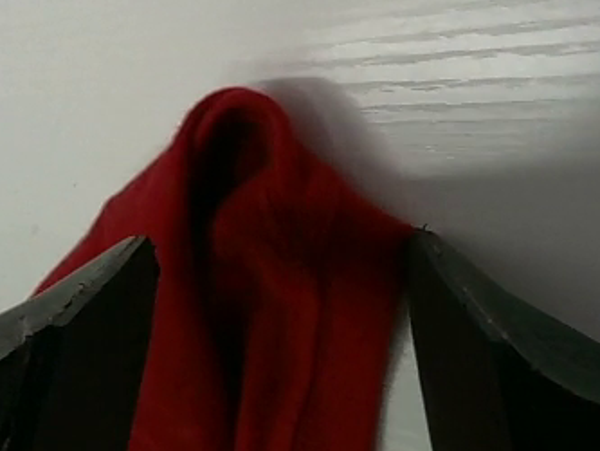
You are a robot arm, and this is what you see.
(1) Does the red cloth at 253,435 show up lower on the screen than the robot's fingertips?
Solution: yes
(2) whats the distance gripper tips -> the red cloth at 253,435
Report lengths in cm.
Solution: 5.7 cm
